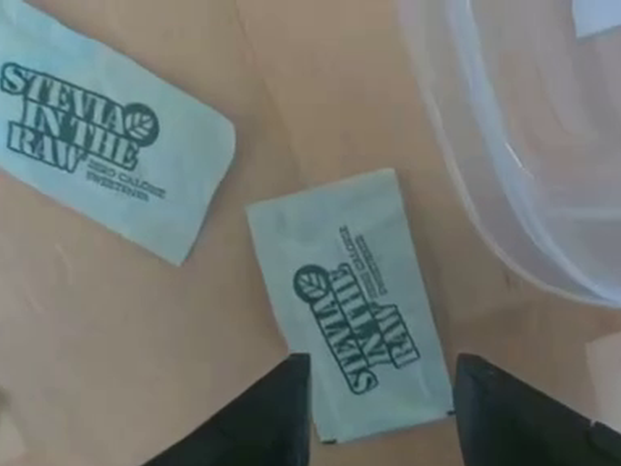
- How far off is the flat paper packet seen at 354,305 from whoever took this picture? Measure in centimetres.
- Seen from the camera, the flat paper packet seen at 354,305 lies at a depth of 11.8 cm.
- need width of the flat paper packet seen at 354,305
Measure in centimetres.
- A gripper closing on the flat paper packet seen at 354,305 needs an opening of about 3.4 cm.
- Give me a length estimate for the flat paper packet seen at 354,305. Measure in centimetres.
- The maximum extent of the flat paper packet seen at 354,305 is roughly 6.0 cm.
